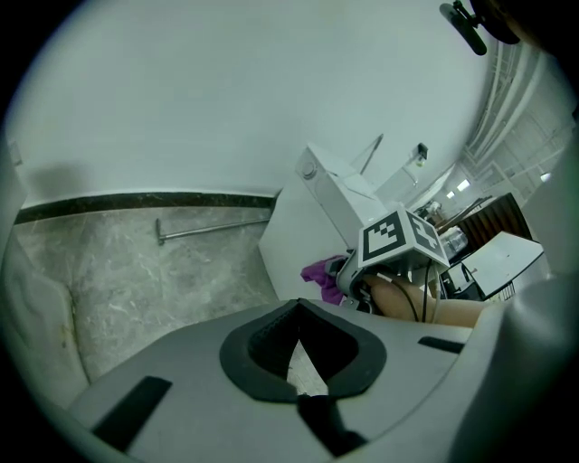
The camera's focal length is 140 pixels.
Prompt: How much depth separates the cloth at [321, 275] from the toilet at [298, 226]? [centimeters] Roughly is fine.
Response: roughly 15 centimeters

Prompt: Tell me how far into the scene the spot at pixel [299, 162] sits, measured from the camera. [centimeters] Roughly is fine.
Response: roughly 38 centimeters

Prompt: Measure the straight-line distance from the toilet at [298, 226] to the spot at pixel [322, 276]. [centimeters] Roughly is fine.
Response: roughly 19 centimeters

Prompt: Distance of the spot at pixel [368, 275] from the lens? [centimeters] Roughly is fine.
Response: roughly 16 centimeters

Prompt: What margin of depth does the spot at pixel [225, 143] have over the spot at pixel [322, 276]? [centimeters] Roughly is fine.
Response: roughly 16 centimeters

